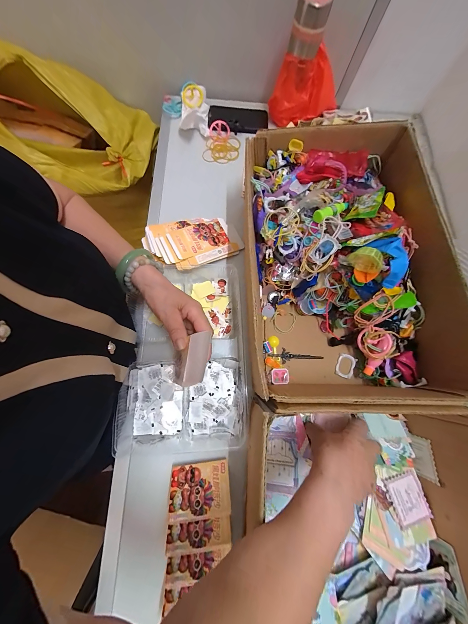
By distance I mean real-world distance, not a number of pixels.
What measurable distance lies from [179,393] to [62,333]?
22.2cm

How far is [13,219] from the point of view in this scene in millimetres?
257

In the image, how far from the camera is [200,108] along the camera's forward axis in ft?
1.75

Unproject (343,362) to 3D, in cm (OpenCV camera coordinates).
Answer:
(20.4, 9.4, 39.3)

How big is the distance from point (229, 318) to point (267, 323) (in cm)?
7.6

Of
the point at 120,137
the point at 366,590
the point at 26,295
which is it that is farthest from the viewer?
the point at 120,137

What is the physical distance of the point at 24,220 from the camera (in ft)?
0.86

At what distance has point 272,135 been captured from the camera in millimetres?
372

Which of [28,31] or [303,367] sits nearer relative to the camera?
[303,367]

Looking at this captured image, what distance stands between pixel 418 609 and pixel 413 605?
15mm

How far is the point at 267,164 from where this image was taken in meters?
0.40

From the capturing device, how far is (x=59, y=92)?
1.473 ft

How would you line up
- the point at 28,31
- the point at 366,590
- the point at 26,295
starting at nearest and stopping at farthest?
the point at 26,295 < the point at 366,590 < the point at 28,31

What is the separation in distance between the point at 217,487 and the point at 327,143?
0.62 metres

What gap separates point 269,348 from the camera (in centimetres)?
39.8

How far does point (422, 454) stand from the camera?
342mm

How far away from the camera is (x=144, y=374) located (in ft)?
1.25

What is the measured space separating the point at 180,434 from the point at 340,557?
0.29 metres

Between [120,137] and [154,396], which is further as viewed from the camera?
[120,137]

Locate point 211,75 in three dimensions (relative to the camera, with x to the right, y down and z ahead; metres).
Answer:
(-0.077, -0.822, 0.732)

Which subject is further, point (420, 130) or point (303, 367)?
point (420, 130)

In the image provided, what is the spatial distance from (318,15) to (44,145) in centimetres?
68.7

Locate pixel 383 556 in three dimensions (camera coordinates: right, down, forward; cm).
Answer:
(21.0, 34.3, 29.6)
